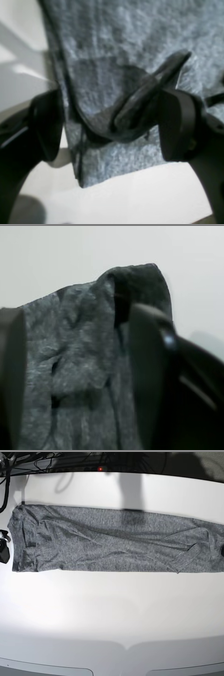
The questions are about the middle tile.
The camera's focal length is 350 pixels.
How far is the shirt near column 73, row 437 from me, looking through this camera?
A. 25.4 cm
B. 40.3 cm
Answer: A
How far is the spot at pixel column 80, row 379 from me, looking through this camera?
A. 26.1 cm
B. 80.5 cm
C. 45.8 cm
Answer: A
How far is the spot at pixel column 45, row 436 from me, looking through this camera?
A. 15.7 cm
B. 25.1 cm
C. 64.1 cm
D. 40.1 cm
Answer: B
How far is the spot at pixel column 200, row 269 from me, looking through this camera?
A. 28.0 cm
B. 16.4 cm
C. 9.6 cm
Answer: A
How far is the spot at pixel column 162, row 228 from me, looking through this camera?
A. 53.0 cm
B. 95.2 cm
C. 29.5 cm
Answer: C
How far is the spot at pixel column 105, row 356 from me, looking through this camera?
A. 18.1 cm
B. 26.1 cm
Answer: B
